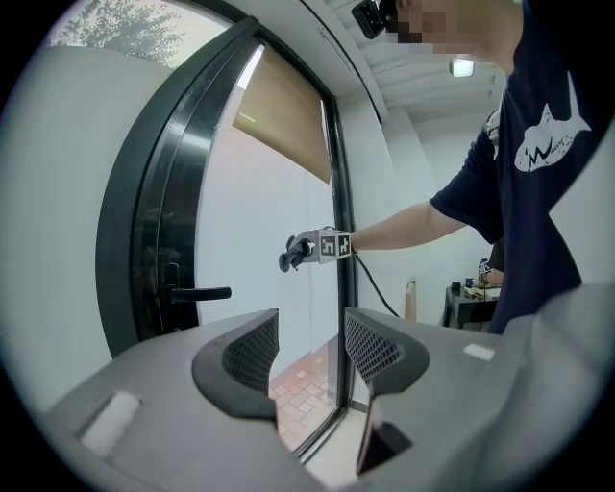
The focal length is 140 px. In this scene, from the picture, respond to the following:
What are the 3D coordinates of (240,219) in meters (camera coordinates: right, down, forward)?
(-0.193, -0.067, 0.380)

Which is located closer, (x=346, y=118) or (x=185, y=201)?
(x=185, y=201)

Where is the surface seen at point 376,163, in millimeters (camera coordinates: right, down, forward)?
(437, -525, 839)

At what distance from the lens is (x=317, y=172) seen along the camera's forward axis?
28.27 inches

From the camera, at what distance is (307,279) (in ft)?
1.919

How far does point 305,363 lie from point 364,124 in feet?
4.985

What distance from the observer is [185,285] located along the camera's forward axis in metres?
0.242

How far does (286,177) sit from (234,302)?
0.474 metres

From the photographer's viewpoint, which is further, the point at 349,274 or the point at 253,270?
the point at 349,274

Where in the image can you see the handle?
[198,293]

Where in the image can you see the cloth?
(288, 258)

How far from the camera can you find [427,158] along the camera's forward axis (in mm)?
1069

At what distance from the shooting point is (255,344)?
0.078 metres

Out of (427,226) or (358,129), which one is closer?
(427,226)

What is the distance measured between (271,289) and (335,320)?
0.491m

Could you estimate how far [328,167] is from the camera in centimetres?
79.7

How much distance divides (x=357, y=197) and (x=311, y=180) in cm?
37.3

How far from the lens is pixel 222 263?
32.8 cm

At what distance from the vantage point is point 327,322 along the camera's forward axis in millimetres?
671
